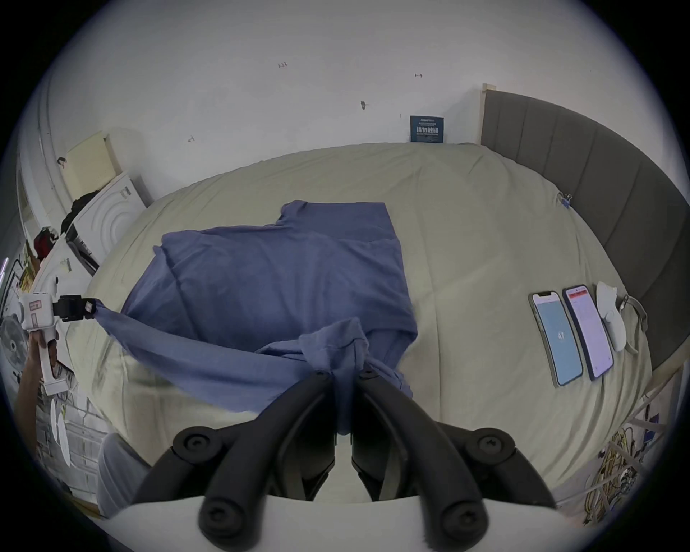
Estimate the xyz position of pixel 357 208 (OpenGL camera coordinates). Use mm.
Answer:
(24, 130, -379)

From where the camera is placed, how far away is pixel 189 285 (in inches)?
12.42

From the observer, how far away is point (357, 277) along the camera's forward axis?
0.284 meters

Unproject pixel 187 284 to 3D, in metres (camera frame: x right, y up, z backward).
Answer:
(-0.307, -0.016, -0.319)

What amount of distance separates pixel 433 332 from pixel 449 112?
1.080 meters

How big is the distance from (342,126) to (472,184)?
717 mm

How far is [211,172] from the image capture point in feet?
3.127

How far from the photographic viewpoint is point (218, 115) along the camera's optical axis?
71.5cm

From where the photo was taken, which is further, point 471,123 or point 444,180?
point 471,123

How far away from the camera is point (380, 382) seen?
3.27 inches

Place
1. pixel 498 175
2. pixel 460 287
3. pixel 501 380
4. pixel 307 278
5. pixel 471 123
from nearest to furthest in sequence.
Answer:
pixel 501 380 < pixel 460 287 < pixel 307 278 < pixel 498 175 < pixel 471 123

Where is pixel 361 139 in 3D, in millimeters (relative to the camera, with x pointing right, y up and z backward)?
(82, 678, -862)

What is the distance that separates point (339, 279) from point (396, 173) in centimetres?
37.9

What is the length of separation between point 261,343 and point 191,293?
193mm

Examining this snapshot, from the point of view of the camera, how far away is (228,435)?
4.7 cm

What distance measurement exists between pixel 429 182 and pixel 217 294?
515mm

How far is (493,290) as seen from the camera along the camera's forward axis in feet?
0.792

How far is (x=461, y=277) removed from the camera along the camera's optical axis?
263 millimetres

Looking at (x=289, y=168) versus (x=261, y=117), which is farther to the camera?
(x=261, y=117)

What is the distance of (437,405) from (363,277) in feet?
0.616

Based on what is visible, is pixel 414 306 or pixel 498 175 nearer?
pixel 414 306

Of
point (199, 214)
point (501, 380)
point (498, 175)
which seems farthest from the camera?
point (199, 214)

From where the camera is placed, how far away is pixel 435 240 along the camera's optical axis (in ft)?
1.029
